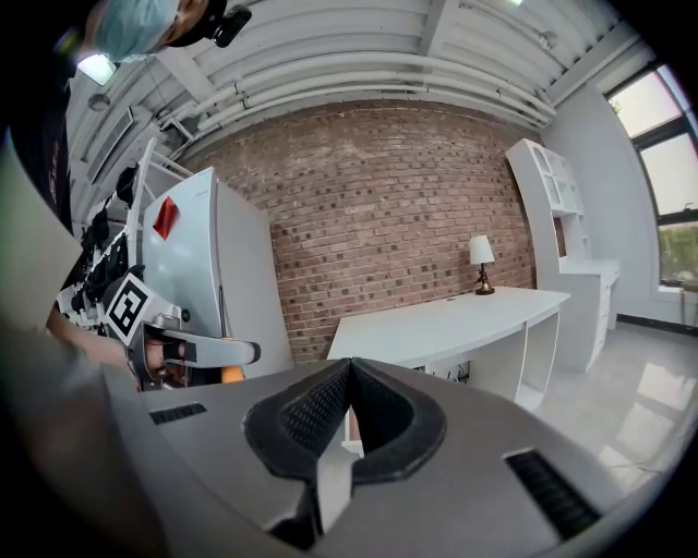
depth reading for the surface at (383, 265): 110.5 cm.
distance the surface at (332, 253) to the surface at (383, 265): 35.6 cm.
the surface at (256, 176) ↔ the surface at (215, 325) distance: 119.1 cm.
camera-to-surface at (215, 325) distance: 48.0 cm.
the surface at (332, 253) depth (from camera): 110.4 cm.
